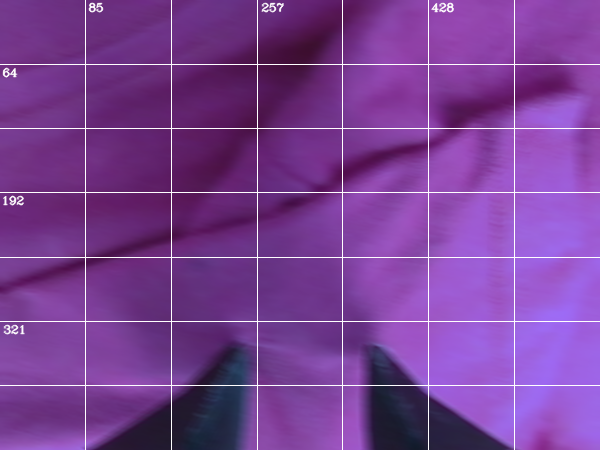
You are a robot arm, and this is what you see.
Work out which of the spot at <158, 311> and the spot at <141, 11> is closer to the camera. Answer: The spot at <141, 11>.
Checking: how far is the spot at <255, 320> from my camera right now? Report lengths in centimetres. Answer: 14.0 centimeters.
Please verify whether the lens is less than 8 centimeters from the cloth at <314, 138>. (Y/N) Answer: N.
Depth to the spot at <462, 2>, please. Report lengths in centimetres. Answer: 12.5 centimeters.
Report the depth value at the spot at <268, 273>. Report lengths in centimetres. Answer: 13.5 centimeters.
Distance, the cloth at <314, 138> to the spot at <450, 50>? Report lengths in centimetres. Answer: 3.5 centimeters.
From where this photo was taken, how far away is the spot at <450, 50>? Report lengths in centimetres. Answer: 12.9 centimeters.
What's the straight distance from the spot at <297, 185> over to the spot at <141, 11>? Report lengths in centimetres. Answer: 4.6 centimeters.
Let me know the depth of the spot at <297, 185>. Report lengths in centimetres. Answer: 13.0 centimeters.
